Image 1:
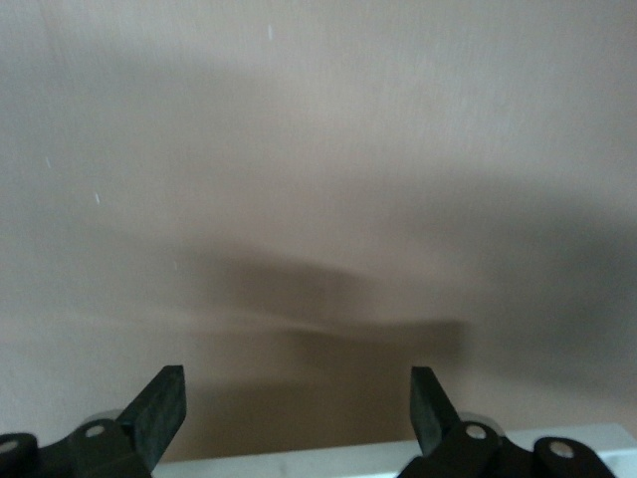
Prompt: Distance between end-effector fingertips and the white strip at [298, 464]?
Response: 33 mm

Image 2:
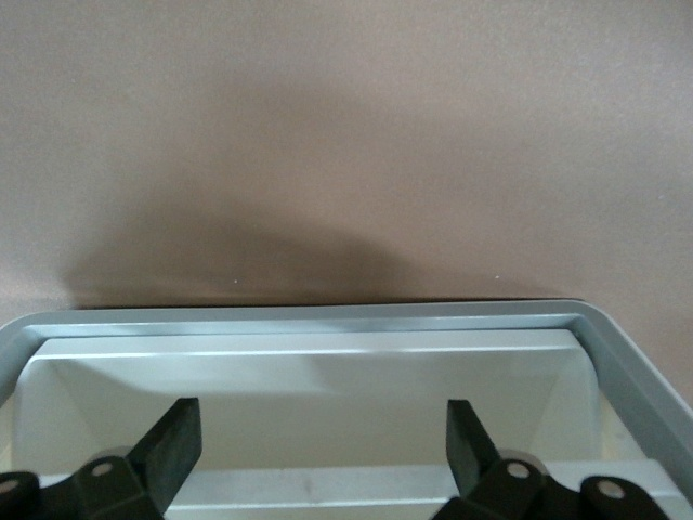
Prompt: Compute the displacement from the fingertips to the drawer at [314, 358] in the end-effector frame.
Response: Left by 5 mm; up by 18 mm; forward by 24 mm

